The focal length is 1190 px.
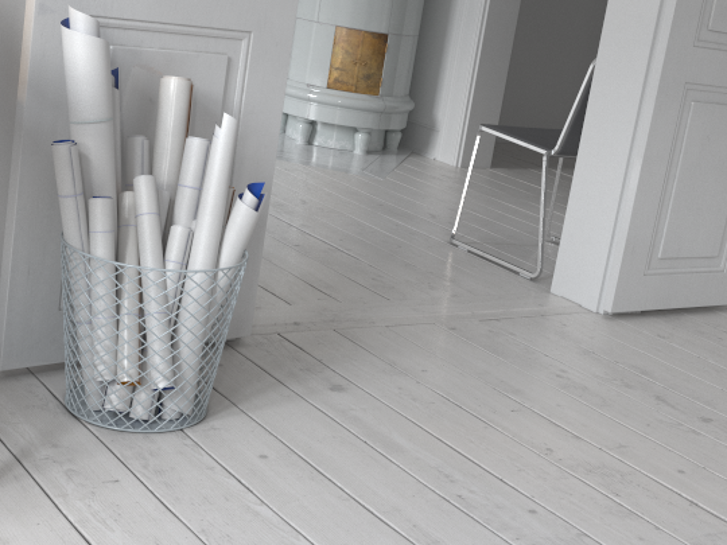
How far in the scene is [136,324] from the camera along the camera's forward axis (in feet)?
7.87

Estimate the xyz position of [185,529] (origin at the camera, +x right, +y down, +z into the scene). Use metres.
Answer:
(-0.30, 0.43, 2.04)

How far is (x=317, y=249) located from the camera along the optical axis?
4.06 m

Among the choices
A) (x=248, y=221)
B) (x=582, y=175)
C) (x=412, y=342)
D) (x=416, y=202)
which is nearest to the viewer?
(x=248, y=221)

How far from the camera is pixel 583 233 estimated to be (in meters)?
3.85

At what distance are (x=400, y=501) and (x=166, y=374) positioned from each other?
1.72ft

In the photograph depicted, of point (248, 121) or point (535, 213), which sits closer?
point (248, 121)

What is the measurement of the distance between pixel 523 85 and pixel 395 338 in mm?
4507

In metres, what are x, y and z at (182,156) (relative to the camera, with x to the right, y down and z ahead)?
(-0.38, -0.25, 2.56)

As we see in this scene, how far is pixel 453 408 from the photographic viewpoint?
279cm

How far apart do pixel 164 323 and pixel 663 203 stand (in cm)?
194

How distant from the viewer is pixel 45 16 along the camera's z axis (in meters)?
2.36

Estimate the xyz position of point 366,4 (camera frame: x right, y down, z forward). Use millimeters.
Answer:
(17, -1327, 5887)

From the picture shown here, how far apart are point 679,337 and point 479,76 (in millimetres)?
2767

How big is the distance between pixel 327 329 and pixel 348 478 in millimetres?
925

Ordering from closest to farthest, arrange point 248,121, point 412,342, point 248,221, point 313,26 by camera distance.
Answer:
point 248,221, point 248,121, point 412,342, point 313,26

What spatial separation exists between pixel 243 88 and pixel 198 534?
44.3 inches

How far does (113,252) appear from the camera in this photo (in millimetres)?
2372

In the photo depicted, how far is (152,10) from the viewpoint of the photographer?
8.29 ft

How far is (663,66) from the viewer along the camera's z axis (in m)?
3.55

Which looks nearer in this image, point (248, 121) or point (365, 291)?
point (248, 121)

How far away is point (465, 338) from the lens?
3340 mm

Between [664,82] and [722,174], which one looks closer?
[664,82]
